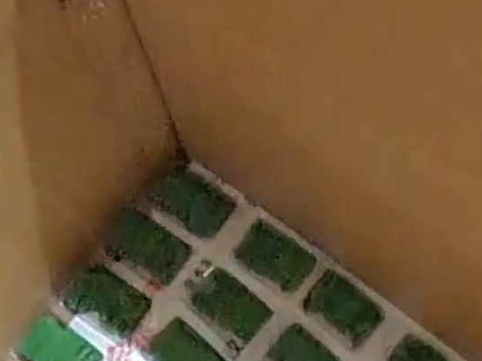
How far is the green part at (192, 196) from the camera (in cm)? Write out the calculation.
Edges: (160, 177), (224, 224)
True span ≈ 6.9 cm
Span in the image = sqrt((224 - 160)^2 + (224 - 177)^2) = 79 px
Focal length ≈ 670 px
Depth = focal length * true span / span in the image = 670 * 6.9 / 79 = 58.5 cm
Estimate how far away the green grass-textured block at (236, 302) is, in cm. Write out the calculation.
Edges: (193, 280), (258, 331)
True span ≈ 7.1 cm
Span in the image = sqrt((258 - 193)^2 + (331 - 280)^2) = 83 px
Depth = focal length * true span / span in the image = 670 * 7.1 / 83 = 57.3 cm
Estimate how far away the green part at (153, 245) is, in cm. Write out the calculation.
Edges: (113, 223), (180, 270)
True span ≈ 7.0 cm
Span in the image = sqrt((180 - 113)^2 + (270 - 223)^2) = 82 px
Depth = focal length * true span / span in the image = 670 * 7.0 / 82 = 57.2 cm
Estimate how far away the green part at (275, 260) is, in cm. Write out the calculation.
Edges: (244, 236), (307, 277)
True span ≈ 6.5 cm
Span in the image = sqrt((307 - 244)^2 + (277 - 236)^2) = 75 px
Depth = focal length * true span / span in the image = 670 * 6.5 / 75 = 58.1 cm
